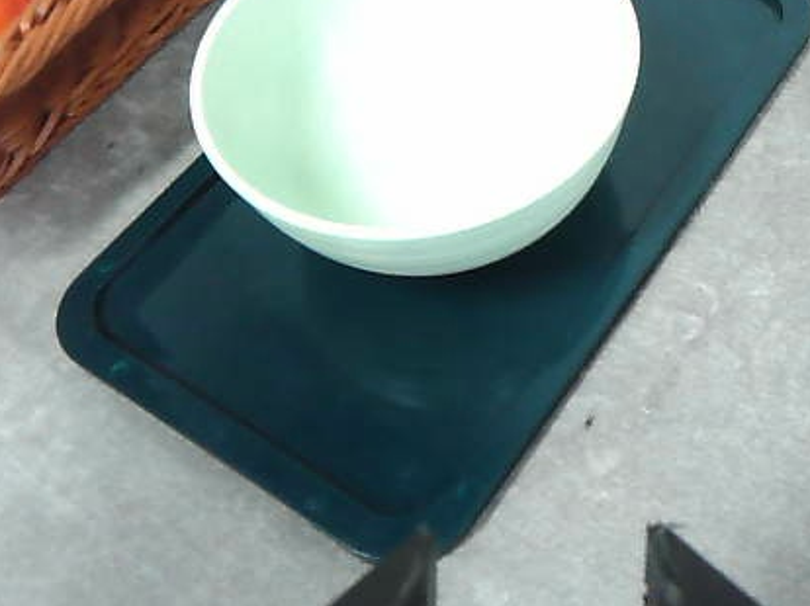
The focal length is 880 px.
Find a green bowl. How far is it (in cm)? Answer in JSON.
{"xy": [413, 85], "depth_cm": 31.6}
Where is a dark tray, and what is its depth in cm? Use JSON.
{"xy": [386, 388], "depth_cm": 28.0}
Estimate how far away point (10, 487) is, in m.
0.28
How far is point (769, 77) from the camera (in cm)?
32.2
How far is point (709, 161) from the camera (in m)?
0.31
